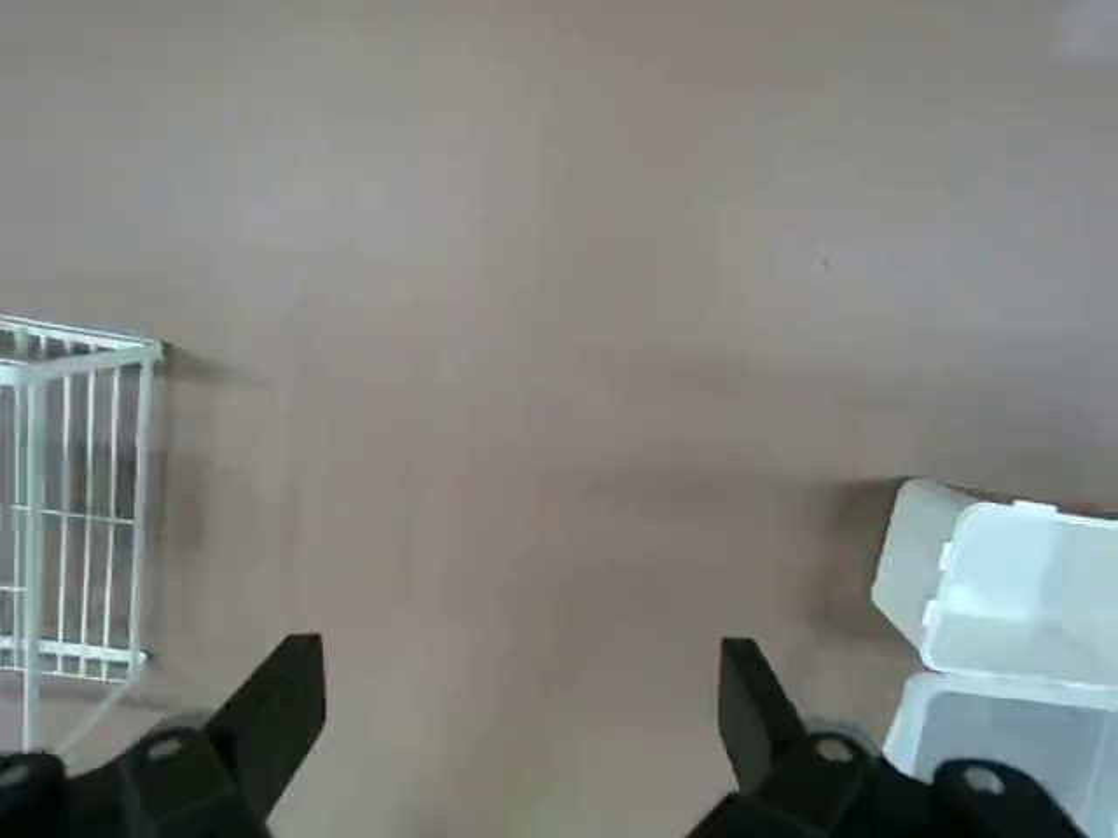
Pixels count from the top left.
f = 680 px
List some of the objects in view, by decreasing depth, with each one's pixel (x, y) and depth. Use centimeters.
1. clear plastic container: [1012, 608]; 66.8 cm
2. white wire rack: [75, 404]; 58.2 cm

